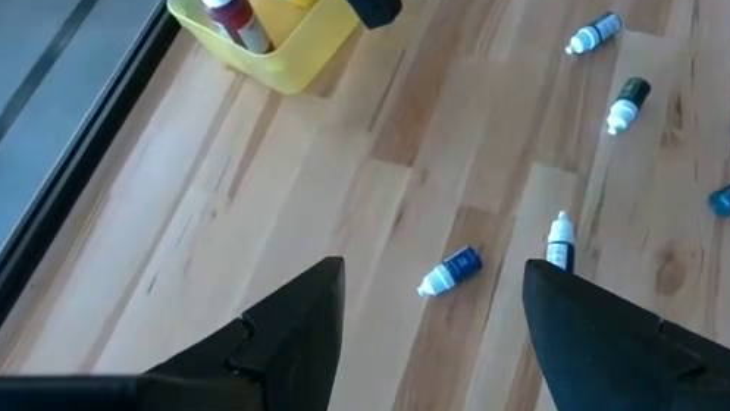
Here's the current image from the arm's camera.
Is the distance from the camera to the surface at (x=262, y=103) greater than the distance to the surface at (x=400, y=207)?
Yes
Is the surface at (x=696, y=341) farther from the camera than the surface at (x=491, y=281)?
No
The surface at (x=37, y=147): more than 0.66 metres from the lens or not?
Yes
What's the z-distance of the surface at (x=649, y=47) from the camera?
0.383 metres
